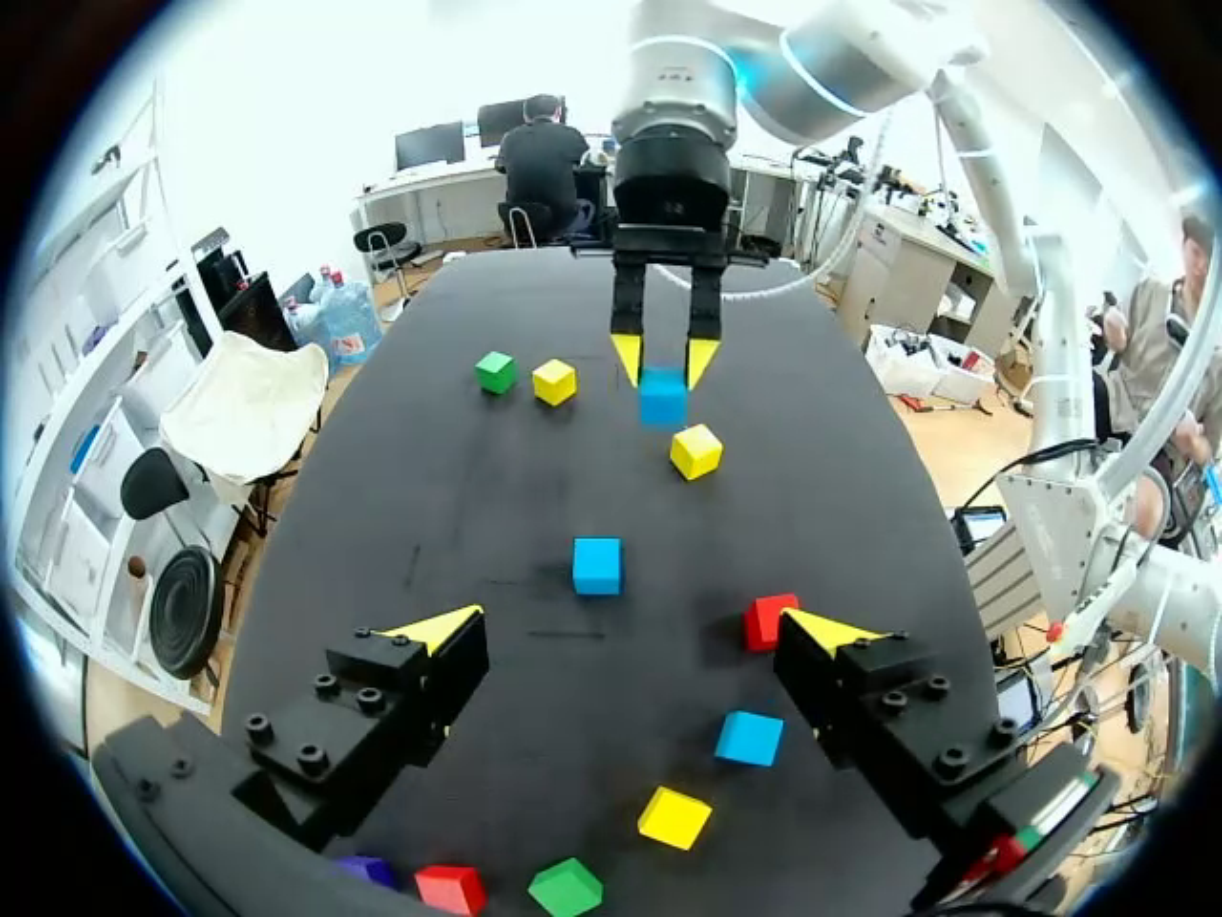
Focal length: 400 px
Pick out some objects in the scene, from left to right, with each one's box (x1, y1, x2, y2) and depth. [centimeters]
plastic water bottle: [321, 271, 382, 365], 149.4 cm
black chair: [353, 222, 422, 321], 155.8 cm
green cube: [475, 352, 516, 395], 38.1 cm
black chair: [498, 203, 556, 248], 158.5 cm
yellow cube: [533, 359, 579, 407], 37.2 cm
yellow cube: [670, 424, 724, 480], 32.1 cm
red cube: [745, 594, 800, 653], 23.4 cm
white desk: [838, 204, 1016, 357], 139.0 cm

